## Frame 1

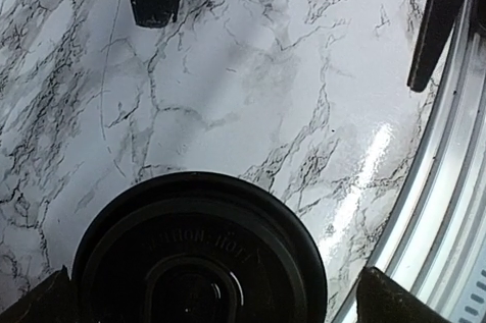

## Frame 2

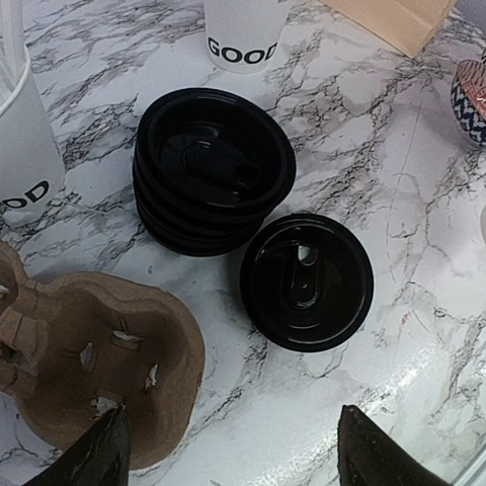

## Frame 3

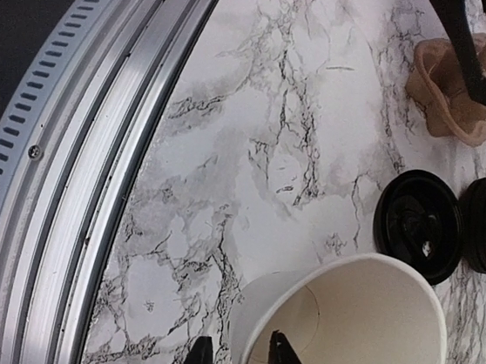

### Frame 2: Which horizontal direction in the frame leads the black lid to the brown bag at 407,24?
right

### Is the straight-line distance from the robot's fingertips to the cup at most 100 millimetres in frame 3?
yes

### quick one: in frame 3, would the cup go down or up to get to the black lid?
up

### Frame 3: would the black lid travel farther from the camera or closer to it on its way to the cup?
closer

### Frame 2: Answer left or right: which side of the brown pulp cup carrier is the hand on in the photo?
right

